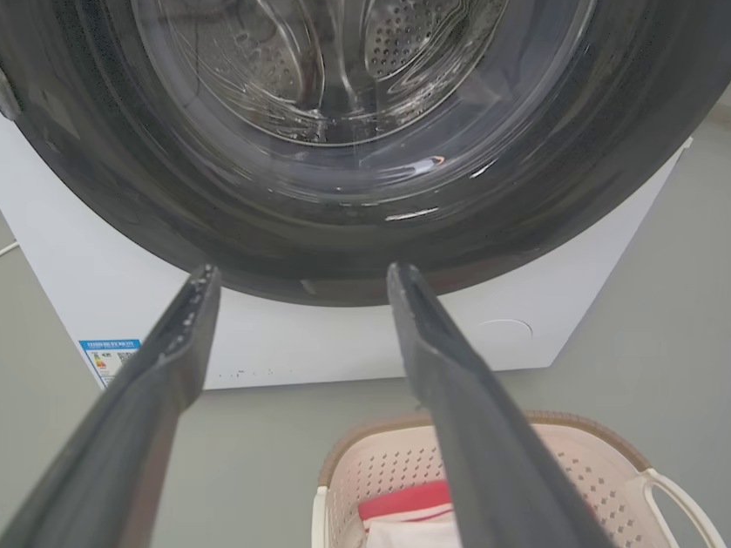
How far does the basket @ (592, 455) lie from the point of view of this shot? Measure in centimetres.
44.9 cm.
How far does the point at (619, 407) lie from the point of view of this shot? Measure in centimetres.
64.2 cm.
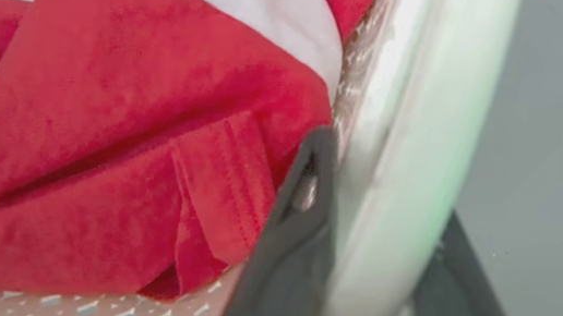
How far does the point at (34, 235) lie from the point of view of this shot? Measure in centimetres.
19.4 cm.
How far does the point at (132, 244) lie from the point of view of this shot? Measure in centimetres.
19.4 cm.
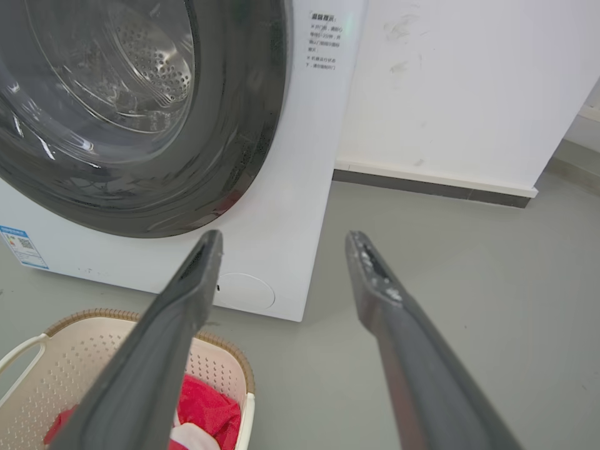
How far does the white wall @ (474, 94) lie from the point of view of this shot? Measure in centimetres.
88.1 cm.
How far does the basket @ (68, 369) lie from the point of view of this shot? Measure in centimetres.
42.6 cm.
